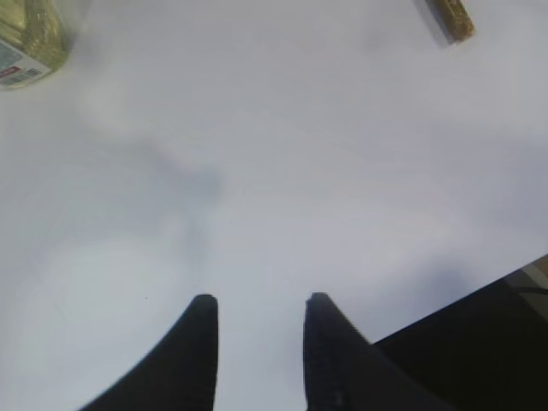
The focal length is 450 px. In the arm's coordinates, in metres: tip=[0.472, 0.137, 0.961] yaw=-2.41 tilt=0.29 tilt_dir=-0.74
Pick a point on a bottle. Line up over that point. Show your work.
Bottle: at (12, 43)
Spot straight below the gripper: (267, 229)
Error right in the image ≈ -0.140 m
Error up in the image ≈ 0.109 m
Image right, in the arm's axes = (cos(yaw), sin(yaw)) = (cos(-2.41), sin(-2.41)) = (-0.744, -0.668)
Image up, in the arm's axes = (-sin(yaw), cos(yaw)) = (0.668, -0.744)
Move = error right × image right + error up × image up = -0.140 × (-0.744, -0.668) + 0.109 × (0.668, -0.744) = (0.177, 0.012) m
New position = tip + move = (0.472, 0.137) + (0.177, 0.012) = (0.649, 0.149) m
Distance to move = √(0.177² + 0.012²) = 0.177 m
Lined up already (within 0.02 m)? 0.177 ≥ 0.02, so no
